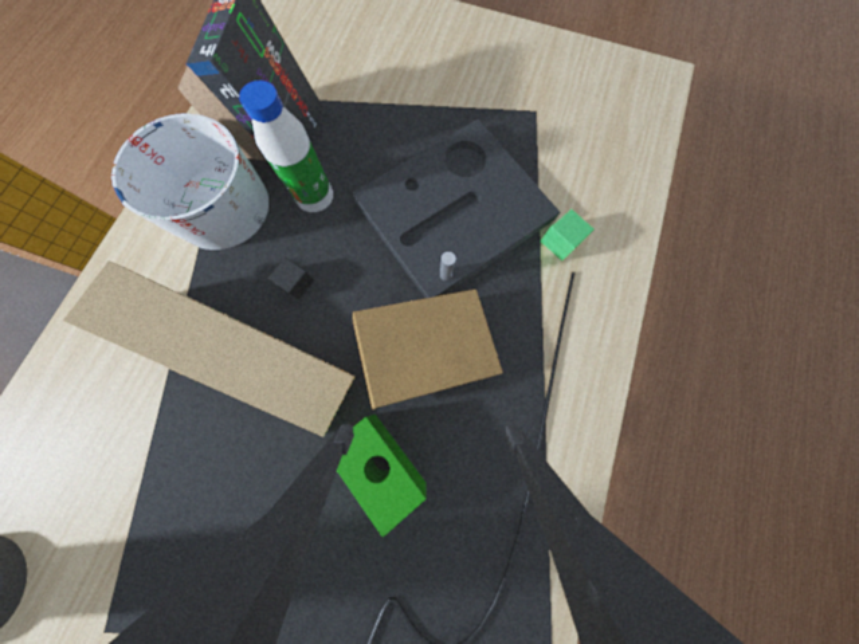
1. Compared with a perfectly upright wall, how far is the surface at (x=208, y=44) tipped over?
78°
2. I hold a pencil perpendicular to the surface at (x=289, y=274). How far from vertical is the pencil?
0°
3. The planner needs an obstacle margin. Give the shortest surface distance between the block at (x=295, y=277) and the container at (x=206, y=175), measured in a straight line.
7 centimetres
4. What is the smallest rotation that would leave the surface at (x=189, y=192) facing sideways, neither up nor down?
89°
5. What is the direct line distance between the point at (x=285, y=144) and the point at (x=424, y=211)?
15 centimetres
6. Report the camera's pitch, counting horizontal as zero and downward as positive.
77°
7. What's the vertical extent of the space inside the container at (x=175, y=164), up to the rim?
7 centimetres
